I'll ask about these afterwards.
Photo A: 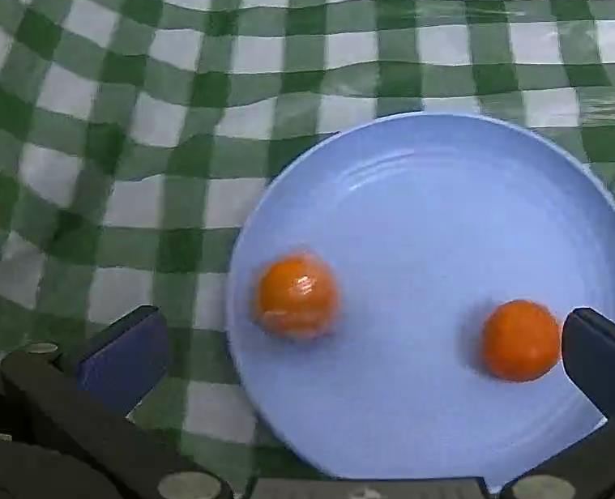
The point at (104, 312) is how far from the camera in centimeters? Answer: approximately 29.7 cm
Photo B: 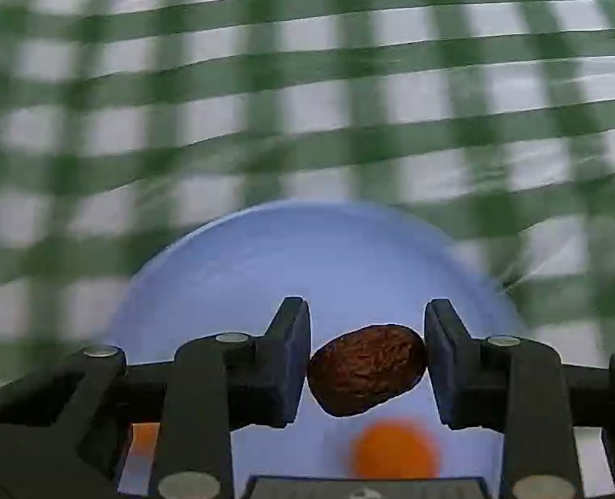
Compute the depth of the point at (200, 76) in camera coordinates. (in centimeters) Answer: approximately 35.7 cm
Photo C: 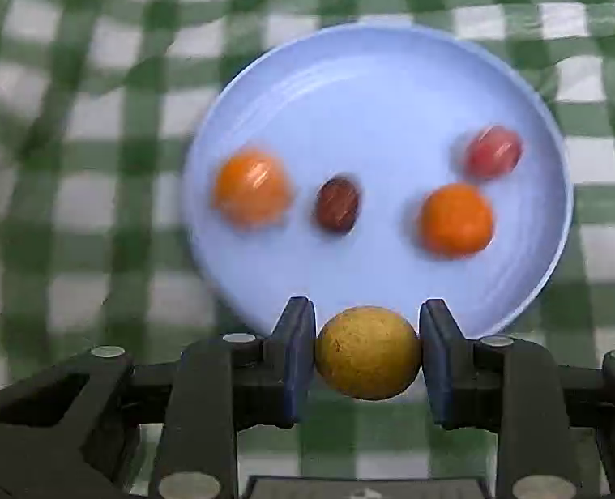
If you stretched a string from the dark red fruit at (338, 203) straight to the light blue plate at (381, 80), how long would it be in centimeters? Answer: approximately 8.8 cm
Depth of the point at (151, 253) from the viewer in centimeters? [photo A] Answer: approximately 31.5 cm
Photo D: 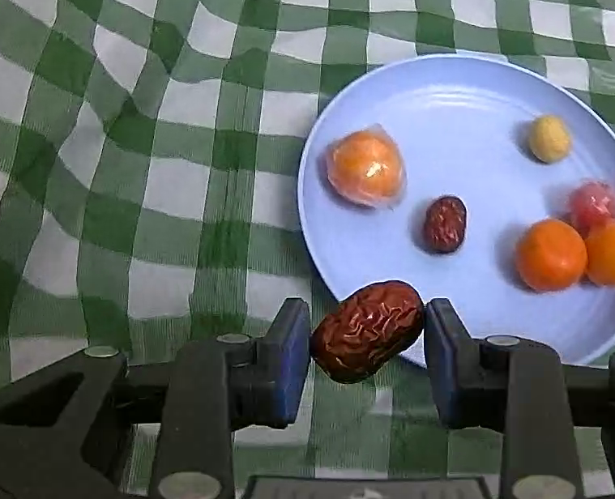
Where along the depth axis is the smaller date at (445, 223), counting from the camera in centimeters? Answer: approximately 29.5 cm
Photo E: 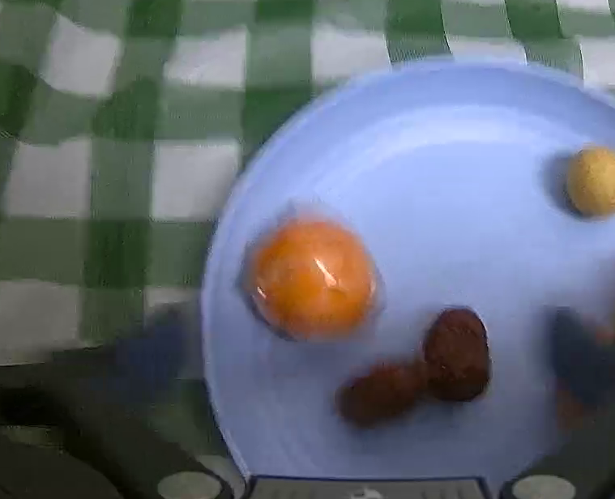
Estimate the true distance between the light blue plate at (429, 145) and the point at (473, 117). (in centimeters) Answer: approximately 2.1 cm
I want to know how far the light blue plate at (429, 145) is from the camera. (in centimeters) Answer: approximately 22.0 cm
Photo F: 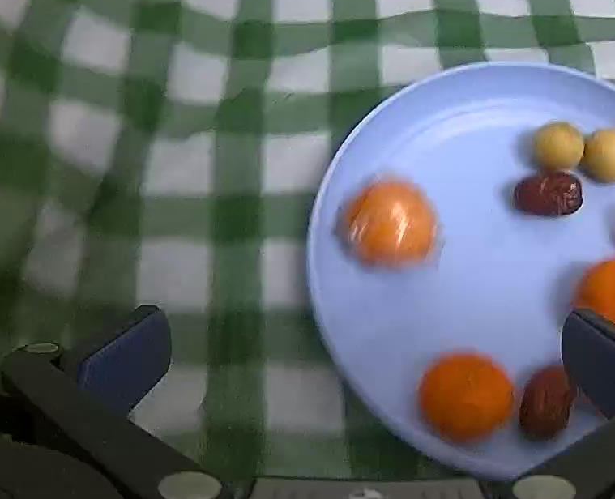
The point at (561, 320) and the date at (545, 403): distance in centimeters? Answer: approximately 4.4 cm
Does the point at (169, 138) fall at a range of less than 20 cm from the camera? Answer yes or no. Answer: no
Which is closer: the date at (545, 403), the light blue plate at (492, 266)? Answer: the date
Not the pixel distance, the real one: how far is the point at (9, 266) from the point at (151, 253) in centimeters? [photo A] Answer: approximately 7.9 cm
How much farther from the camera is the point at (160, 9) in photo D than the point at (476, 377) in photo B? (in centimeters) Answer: 22.5 cm
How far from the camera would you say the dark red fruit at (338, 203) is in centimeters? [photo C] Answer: approximately 29.9 cm
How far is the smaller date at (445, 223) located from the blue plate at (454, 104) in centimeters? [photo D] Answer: approximately 8.8 cm
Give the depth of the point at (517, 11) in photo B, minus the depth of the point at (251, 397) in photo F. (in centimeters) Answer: 11.0 cm
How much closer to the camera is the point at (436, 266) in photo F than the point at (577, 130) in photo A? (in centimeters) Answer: 5.7 cm
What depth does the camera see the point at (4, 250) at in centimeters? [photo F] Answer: approximately 20.7 cm
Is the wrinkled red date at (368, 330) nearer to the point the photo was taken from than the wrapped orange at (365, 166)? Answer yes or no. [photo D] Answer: yes
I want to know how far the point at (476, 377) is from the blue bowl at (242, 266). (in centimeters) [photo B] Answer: approximately 20.4 cm
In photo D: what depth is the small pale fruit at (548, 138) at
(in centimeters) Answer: approximately 32.1 cm
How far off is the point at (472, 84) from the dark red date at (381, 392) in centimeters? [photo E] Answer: approximately 12.0 cm
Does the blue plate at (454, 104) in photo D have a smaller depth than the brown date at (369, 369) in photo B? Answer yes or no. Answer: no
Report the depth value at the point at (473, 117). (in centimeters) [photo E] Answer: approximately 22.2 cm
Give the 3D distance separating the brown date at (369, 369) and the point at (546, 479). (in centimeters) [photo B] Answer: approximately 7.1 cm
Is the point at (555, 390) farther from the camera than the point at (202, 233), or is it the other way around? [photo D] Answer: the point at (202, 233)
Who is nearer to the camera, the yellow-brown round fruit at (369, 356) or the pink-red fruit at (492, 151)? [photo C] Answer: the yellow-brown round fruit
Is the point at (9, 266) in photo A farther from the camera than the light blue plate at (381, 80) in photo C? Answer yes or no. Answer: no
